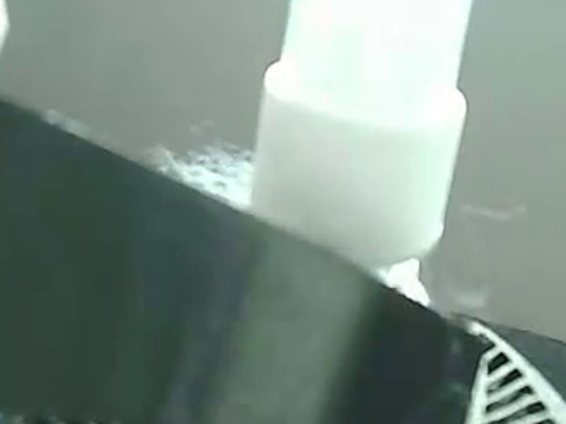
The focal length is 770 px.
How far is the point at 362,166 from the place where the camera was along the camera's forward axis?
0.289ft

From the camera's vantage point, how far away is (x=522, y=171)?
460 mm

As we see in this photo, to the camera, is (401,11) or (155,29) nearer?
(401,11)

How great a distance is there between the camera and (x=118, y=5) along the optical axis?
1.813ft

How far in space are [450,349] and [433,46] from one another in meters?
0.040

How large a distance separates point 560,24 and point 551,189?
0.095m

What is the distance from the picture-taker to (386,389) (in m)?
0.093

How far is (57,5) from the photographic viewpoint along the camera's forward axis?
578 mm

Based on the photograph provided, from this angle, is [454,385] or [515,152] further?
[515,152]

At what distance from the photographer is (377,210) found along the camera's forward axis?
0.090 metres

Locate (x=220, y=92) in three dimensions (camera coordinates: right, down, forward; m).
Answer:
(-0.044, -0.084, 0.536)

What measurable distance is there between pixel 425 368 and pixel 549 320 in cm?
41.0

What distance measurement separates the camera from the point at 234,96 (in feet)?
1.748

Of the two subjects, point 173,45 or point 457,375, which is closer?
point 457,375

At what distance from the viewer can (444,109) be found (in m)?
0.089

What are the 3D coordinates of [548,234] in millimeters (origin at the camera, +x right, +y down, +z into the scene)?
(157, 13, 465)

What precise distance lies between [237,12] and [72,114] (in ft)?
0.573

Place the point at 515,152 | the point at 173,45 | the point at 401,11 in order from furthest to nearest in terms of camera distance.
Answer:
the point at 173,45 > the point at 515,152 > the point at 401,11

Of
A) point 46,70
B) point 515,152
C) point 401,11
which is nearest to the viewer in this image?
point 401,11

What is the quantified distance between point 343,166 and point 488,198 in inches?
15.89

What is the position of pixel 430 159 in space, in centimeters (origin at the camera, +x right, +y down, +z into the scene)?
(1.7, -0.6, 9.0)

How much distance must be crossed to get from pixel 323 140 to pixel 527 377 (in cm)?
4.5

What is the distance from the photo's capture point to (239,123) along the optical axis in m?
0.537
